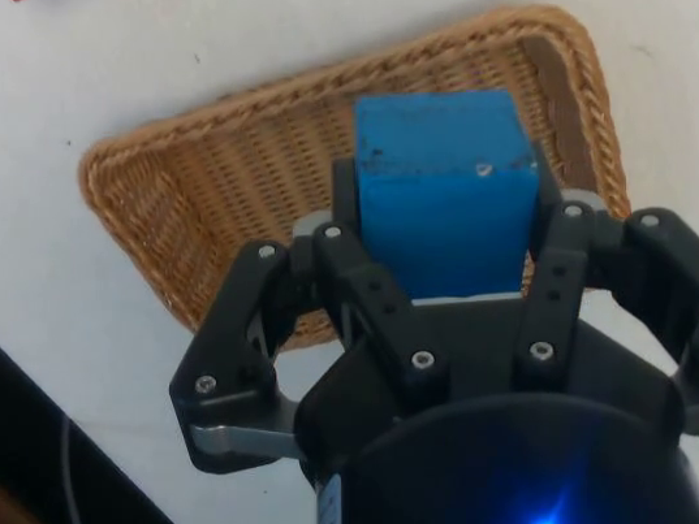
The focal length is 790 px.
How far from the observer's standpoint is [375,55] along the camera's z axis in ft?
1.332

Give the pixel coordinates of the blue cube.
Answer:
[445, 208]

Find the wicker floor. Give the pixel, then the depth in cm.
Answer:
[276,200], 52.4 cm

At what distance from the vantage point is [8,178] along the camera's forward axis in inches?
21.77

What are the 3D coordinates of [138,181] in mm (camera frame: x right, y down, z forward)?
(-132, -50, 498)

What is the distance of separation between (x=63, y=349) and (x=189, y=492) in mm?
215

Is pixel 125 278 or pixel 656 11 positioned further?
pixel 125 278

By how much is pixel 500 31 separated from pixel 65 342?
1.464ft

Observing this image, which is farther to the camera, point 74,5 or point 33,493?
point 33,493

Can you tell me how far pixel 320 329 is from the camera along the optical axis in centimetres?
54.3

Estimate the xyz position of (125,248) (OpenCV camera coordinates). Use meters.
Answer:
(-0.140, -0.008, 0.495)

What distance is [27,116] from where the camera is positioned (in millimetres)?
519

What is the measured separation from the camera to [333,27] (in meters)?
0.463

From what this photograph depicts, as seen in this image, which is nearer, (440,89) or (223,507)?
(440,89)

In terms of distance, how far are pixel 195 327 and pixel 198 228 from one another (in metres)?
0.068

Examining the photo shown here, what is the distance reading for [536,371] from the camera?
0.430 ft

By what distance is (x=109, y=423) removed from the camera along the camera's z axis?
28.52 inches

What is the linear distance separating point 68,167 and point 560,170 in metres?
0.325

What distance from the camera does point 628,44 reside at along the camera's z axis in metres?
0.456
